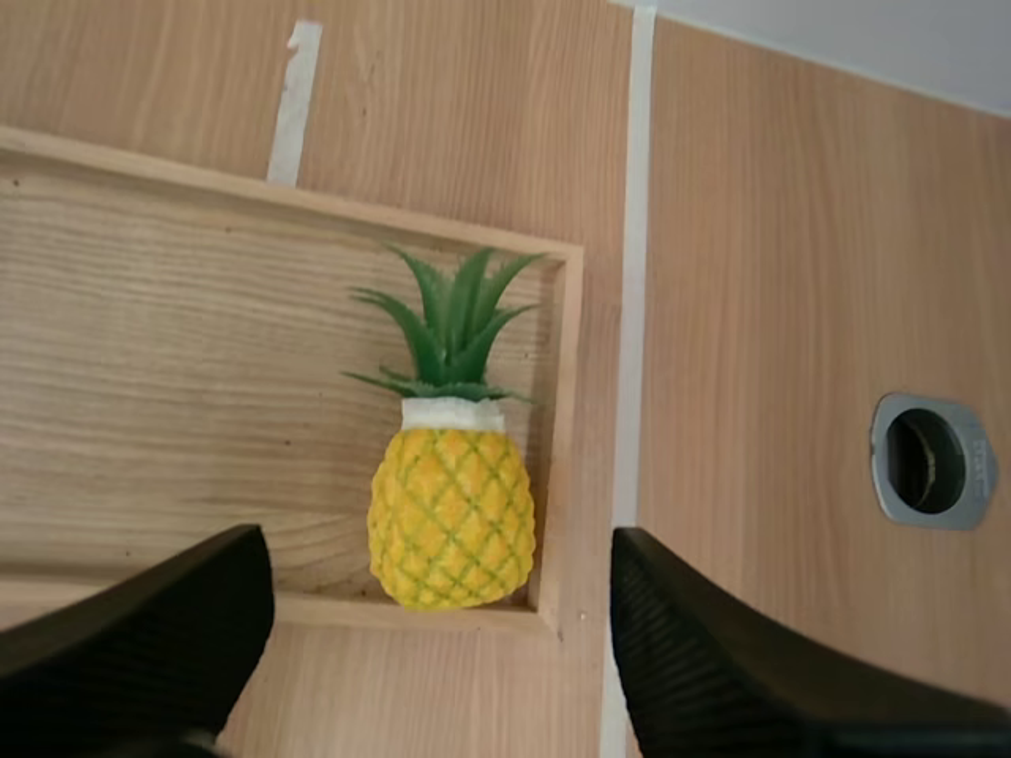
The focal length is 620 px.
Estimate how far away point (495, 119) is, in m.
0.292
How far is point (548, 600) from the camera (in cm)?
23.6
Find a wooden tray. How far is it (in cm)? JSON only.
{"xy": [184, 327], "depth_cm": 23.3}
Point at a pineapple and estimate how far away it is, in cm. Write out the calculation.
Position in the image: (451, 512)
Endpoints: (439, 609), (443, 275)
Span in pixels = √((443 − 439)² + (609 − 275)²) = 334 px
Actual span ≈ 11.2 cm
Depth = focal length × actual span ÷ span in pixels = 620 × 11.2 ÷ 334 = 20.8 cm
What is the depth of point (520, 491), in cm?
20.7
